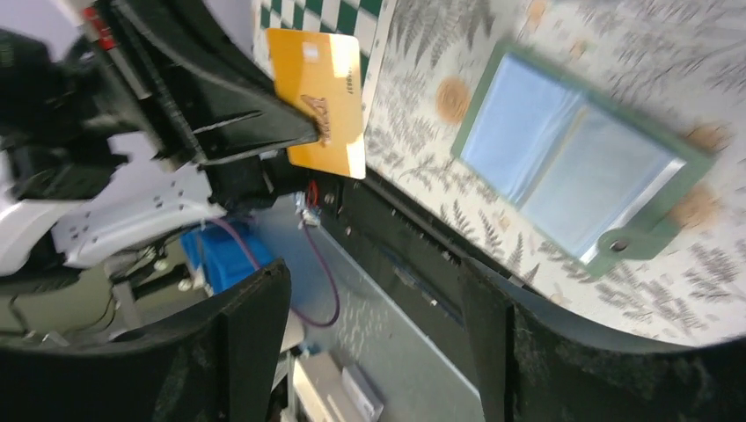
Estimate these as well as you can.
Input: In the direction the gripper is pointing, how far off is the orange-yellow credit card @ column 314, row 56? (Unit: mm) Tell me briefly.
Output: Roughly 105 mm ahead of the tips.
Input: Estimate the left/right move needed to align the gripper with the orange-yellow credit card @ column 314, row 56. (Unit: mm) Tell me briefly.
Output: Maybe 31 mm left.
